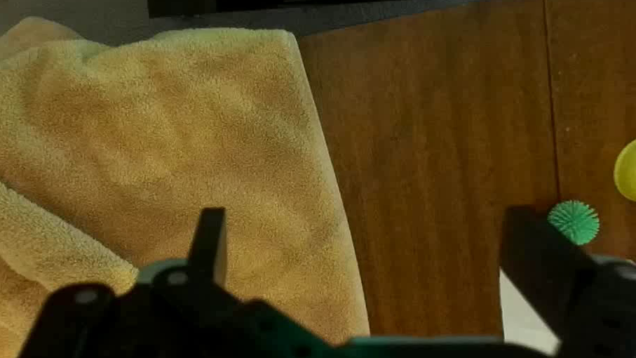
Which is further into the scene, the point at (102, 88) or the point at (381, 345)? Return JSON.
Answer: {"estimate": "point at (102, 88)"}
dist the point at (199, 35) to the point at (381, 345), in cm? Return JSON.
Answer: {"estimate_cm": 35.1}
depth of the point at (199, 35)
Use cm. Return JSON.
Answer: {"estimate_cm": 39.8}
How far away does the point at (249, 179) sit from the point where this was shot, in cm? Return JSON.
Answer: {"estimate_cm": 41.9}
Range to the point at (430, 128), in cm? Return JSON.
Answer: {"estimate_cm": 44.7}
Estimate the distance that separates the point at (430, 128) and the point at (283, 148). Use cm. Return JSON.
Answer: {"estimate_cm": 12.8}
